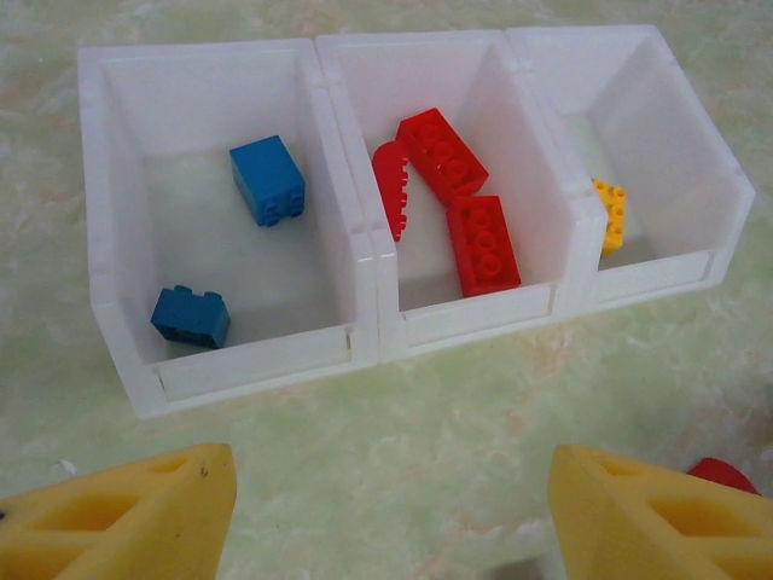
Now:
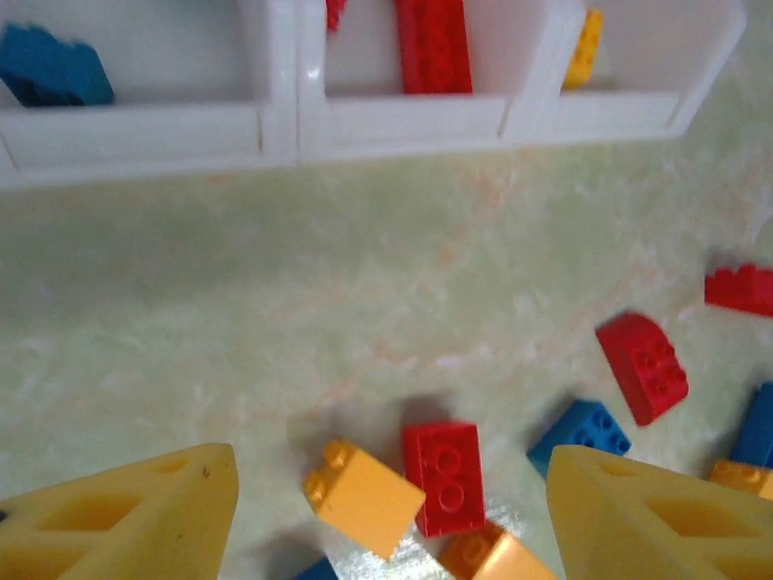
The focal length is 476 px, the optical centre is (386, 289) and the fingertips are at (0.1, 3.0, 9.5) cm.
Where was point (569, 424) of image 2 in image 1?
out of view
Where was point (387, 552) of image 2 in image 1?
out of view
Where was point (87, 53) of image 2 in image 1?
[216, 301]
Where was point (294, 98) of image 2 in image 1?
[375, 318]
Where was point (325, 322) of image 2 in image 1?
[412, 498]
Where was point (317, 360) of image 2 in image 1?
[408, 537]
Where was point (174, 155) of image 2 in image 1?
[282, 373]
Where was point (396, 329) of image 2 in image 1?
[478, 498]
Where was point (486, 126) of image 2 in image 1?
[536, 308]
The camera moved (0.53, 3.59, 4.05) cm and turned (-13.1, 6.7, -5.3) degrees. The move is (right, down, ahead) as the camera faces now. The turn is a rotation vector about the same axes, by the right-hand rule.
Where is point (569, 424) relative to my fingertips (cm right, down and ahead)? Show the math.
Same point in image 1: out of view, so can't triangulate
Depth by eye ≈ 26.0 cm
Right of the camera = (x - centre x) * depth / focal length = (569 - 386) * 26.0 / 476 = 10.0 cm
Down from the camera = (y - centre y) * depth / focal length = (424 - 289) * 26.0 / 476 = 7.4 cm
Offset = (right, down, depth) - fingertips = (10.0, 7.4, 26.0) - (0.1, 3.0, 9.5) = (9.9, 4.4, 16.5) cm
Would closing now pinch that exact spot? no
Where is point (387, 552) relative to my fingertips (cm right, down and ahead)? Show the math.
Same point in image 1: out of view, so can't triangulate
Depth by eye ≈ 19.9 cm
Right of the camera = (x - centre x) * depth / focal length = (387 - 386) * 19.9 / 476 = 0.0 cm
Down from the camera = (y - centre y) * depth / focal length = (552 - 289) * 19.9 / 476 = 11.0 cm
Offset = (right, down, depth) - fingertips = (0.0, 11.0, 19.9) - (0.1, 3.0, 9.5) = (-0.1, 8.0, 10.4) cm
Would closing now pinch that exact spot? no
